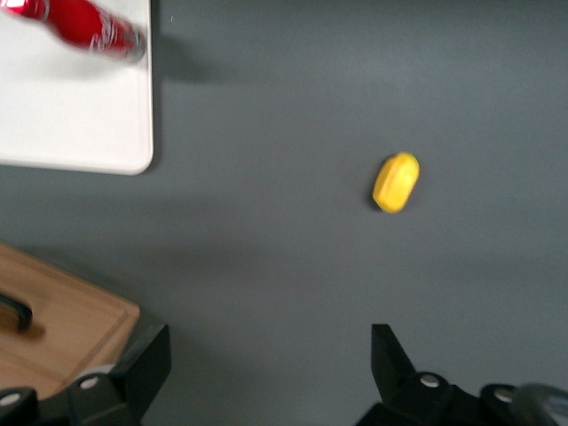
**which is nearer, the spot at pixel (41, 61) or the bottle near (80, 24)**
The bottle near (80, 24).

**How far back from the lens is the spot at pixel (351, 144), in centimetres?**
47.4 centimeters.

**Give me the range from the camera to the spot at pixel (229, 291). (in centimetres)**
53.7 centimeters.

**Which one is deeper in the image, the spot at pixel (44, 326) or the spot at pixel (532, 195)?**
The spot at pixel (532, 195).

**depth from camera for the spot at pixel (389, 62)
(in centimetres)**
44.5 centimeters.

**What distance separates the spot at pixel (156, 115) from the camera, in centimetres?**
46.3 centimeters.

**The bottle near (80, 24) to the spot at pixel (389, 62), how far, in centimetres?**
35.2 centimeters.

**I want to know how far the spot at pixel (229, 291) is from the spot at pixel (351, 144). (in centimetres)**
28.9 centimeters.

